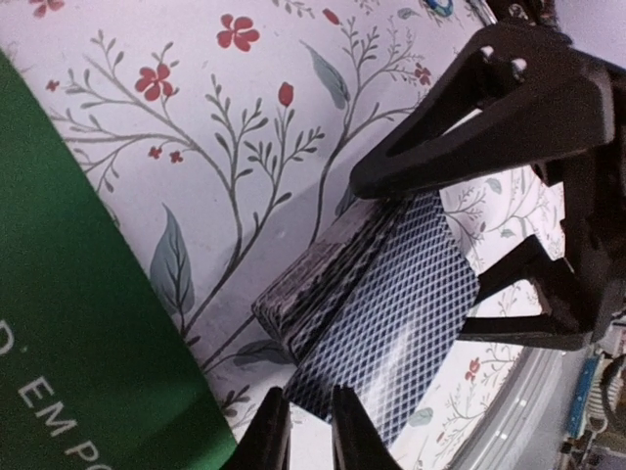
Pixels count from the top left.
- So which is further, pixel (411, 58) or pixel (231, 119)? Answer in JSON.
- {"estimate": "pixel (411, 58)"}
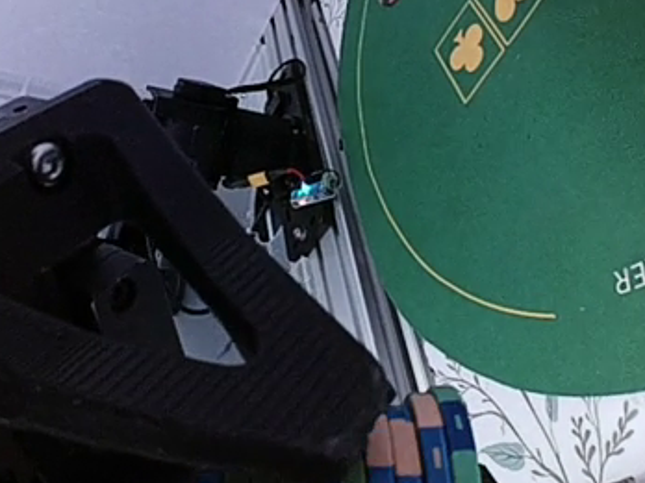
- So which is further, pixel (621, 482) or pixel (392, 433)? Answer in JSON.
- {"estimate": "pixel (621, 482)"}
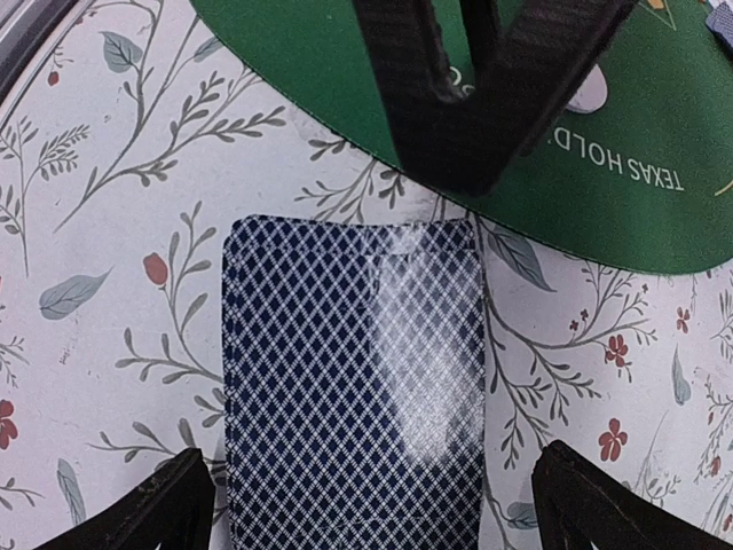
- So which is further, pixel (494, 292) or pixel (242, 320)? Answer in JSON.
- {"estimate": "pixel (494, 292)"}
